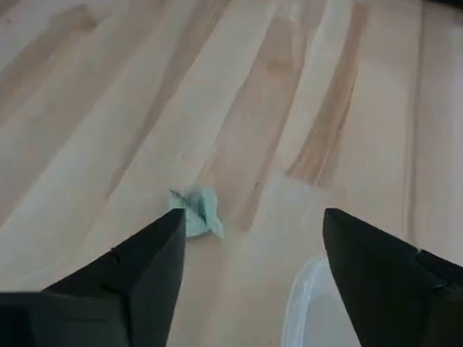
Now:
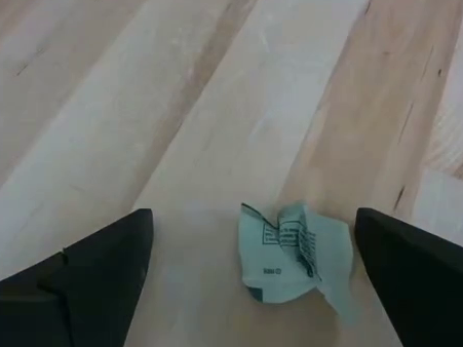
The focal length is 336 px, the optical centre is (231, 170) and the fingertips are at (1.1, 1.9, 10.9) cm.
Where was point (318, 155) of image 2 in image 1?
[214, 166]
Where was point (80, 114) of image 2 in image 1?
[75, 149]
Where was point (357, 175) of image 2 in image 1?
[234, 176]
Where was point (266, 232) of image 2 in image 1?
[184, 203]
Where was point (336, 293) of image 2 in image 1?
[220, 232]
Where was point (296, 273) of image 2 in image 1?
[198, 222]
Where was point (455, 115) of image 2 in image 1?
[288, 143]
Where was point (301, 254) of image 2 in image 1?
[201, 213]
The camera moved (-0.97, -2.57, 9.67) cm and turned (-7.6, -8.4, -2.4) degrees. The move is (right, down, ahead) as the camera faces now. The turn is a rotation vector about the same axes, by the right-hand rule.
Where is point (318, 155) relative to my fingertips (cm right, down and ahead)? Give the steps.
In image 1: (214, 166)
Lens distortion: small
Without the rotation = (214, 166) rotated by (7.6, 8.4, 2.4) degrees = (265, 121)
Parallax in x = 265 − 318 = -53 px
Pixels from centre = 265 − 231 = 34 px
Depth = (focal length × move right − pixels from centre × move ahead) / parallax = (336 × (-0.97) − 34 × 9.67) / (-53) = (-325.92 − 328.78) / (-53) = -654.7 / (-53) = 12.4 cm
Right of the camera = (x − centre x) × depth / focal length = (318 − 231) × 12.4 / 336 = 3.2 cm
Down from the camera = (y − centre y) × depth / focal length = (155 − 170) × 12.4 / 336 = -0.6 cm
Offset = (right, down, depth) − fingertips = (3.2, -0.6, 12.4) − (1.1, 1.9, 10.9) = (2.1, -2.5, 1.5) cm
Would the fingertips close on that exact spot? no
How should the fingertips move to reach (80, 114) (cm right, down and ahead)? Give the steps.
In image 1: (75, 149)
Lens distortion: small
Without the rotation = (75, 149) rotated by (7.6, 8.4, 2.4) degrees = (131, 101)
Parallax in x = 131 − 80 = 51 px
Pixels from centre = 131 − 231 = -100 px
Depth = (focal length × move right − pixels from centre × move ahead) / parallax = (336 × (-0.97) − (-100) × 9.67) / 51 = (-325.92 − (-967)) / 51 = 641.08 / 51 = 12.6 cm
Right of the camera = (x − centre x) × depth / focal length = (80 − 231) × 12.6 / 336 = -5.7 cm
Down from the camera = (y − centre y) × depth / focal length = (114 − 170) × 12.6 / 336 = -2.1 cm
Offset = (right, down, depth) − fingertips = (-5.7, -2.1, 12.6) − (1.1, 1.9, 10.9) = (-6.8, -4.0, 1.7) cm
Would the fingertips close on that exact spot? no
